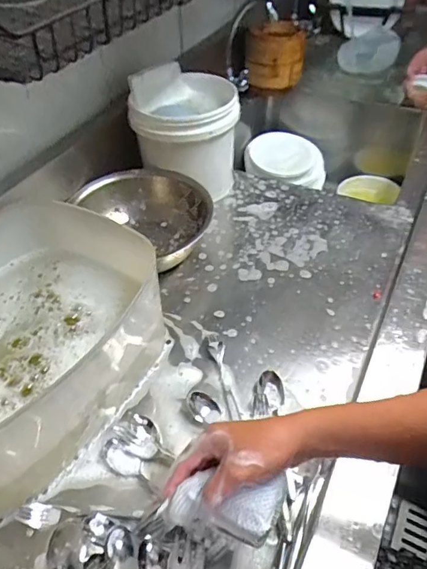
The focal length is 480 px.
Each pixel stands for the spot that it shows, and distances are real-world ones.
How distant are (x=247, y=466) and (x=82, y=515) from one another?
0.250 meters

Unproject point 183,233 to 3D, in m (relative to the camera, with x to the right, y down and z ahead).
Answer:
(-0.061, -0.103, 0.968)

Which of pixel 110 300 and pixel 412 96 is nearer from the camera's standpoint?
pixel 110 300

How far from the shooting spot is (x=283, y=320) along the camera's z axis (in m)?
0.787

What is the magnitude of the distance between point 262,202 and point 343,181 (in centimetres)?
58.1

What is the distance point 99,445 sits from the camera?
2.091 feet

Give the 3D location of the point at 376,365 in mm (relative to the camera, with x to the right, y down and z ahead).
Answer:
(257, 129, 757)

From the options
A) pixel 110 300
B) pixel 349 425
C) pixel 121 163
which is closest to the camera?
pixel 349 425

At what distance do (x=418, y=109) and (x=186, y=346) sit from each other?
43.97 inches

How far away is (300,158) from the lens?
1.432 meters

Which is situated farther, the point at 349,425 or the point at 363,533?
the point at 363,533

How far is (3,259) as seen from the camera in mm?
767

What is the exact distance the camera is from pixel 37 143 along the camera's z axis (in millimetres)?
1048

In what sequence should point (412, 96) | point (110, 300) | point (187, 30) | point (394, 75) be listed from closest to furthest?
point (110, 300), point (187, 30), point (412, 96), point (394, 75)

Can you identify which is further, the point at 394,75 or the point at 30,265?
the point at 394,75

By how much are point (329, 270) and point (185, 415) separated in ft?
1.279

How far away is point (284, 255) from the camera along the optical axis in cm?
91.1

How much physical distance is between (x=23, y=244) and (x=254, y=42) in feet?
2.878

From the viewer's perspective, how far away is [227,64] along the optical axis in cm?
120.0

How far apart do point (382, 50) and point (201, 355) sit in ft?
4.672

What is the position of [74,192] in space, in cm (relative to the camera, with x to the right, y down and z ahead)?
(-28.2, -18.6, 96.6)

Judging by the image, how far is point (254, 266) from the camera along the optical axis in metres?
0.890

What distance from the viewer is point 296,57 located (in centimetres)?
129.3
